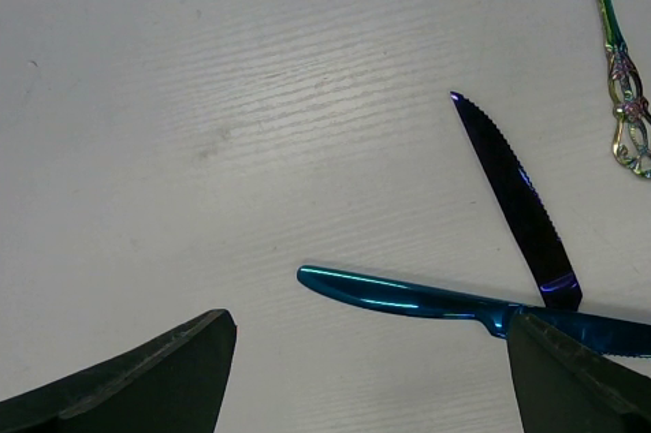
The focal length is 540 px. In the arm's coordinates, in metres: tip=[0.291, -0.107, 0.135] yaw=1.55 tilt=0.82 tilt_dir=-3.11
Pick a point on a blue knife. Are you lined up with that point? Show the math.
Blue knife: at (603, 335)
Where the gripper would land if lowered vertically: (392, 280)
Gap right in the picture: about 0.104 m
Gap up in the picture: about -0.025 m
Picture right, in the arm's axes = (cos(yaw), sin(yaw)) = (cos(1.55), sin(1.55)) = (0.021, 1.000)
Picture up, in the arm's axes = (-sin(yaw), cos(yaw)) = (-1.000, 0.021)
Move = gap right * picture right + gap up * picture up = 0.104 * (0.021, 1.000) + (-0.025) * (-1.000, 0.021) = (0.027, 0.103) m
New position = tip + move = (0.291, -0.107) + (0.027, 0.103) = (0.318, -0.004) m
Length of the move = sqrt(0.027^2 + 0.103^2) = 0.106 m
Lined up (within 0.02 m)? 0.106 >= 0.02, so no
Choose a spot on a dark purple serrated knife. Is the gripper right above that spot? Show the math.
Dark purple serrated knife: at (521, 205)
Where the gripper would land if lowered vertically: (392, 280)
Gap right in the picture: about 0.063 m
Gap up in the picture: about 0.037 m
Picture right, in the arm's axes = (cos(yaw), sin(yaw)) = (cos(1.55), sin(1.55)) = (0.021, 1.000)
Picture up, in the arm's axes = (-sin(yaw), cos(yaw)) = (-1.000, 0.021)
Move = gap right * picture right + gap up * picture up = 0.063 * (0.021, 1.000) + 0.037 * (-1.000, 0.021) = (-0.036, 0.064) m
New position = tip + move = (0.291, -0.107) + (-0.036, 0.064) = (0.255, -0.043) m
Length of the move = sqrt((-0.036)^2 + 0.064^2) = 0.073 m
Lined up (within 0.02 m)? 0.073 >= 0.02, so no
